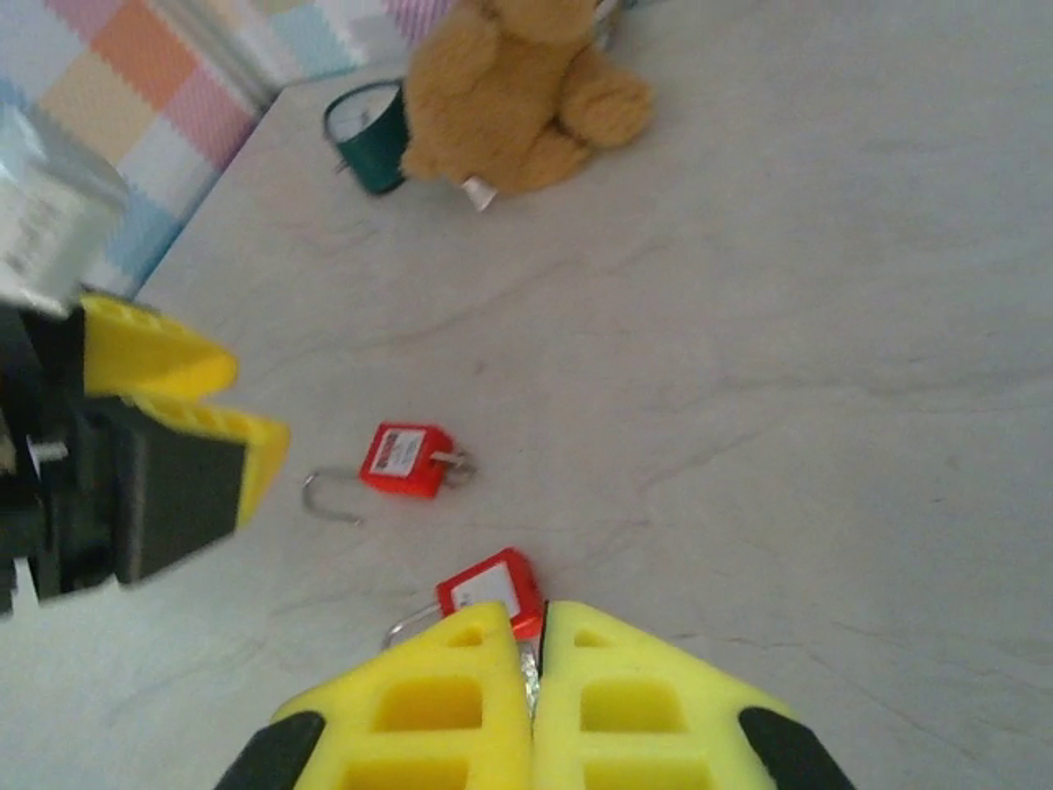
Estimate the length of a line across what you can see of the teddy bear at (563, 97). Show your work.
Real size ~ 16.1 cm
Edge pixels: (405, 97), (652, 97)
Apparent size = 652 - 405 = 247 px
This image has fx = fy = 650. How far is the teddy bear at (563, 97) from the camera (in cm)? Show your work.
Depth = focal length * real size / apparent size = 650 * 16.1 / 247 = 42.4 cm
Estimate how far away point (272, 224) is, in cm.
63.2
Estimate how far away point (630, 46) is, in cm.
50.9
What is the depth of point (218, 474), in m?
0.20
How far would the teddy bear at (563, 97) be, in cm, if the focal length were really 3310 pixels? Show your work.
Depth = focal length * real size / apparent size = 3310 * 16.1 / 247 = 215.8 cm
